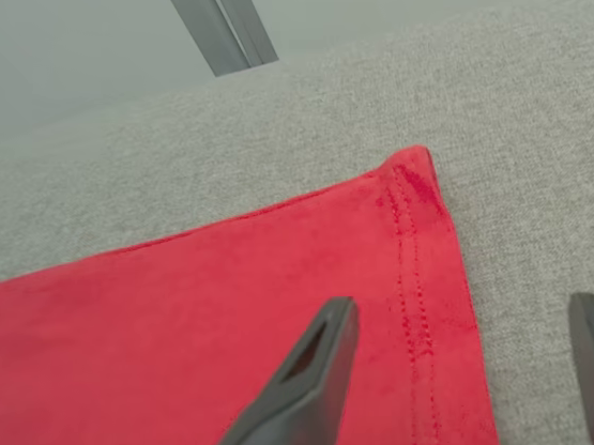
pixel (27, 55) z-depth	65cm.
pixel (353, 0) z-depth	57cm.
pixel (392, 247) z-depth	15cm.
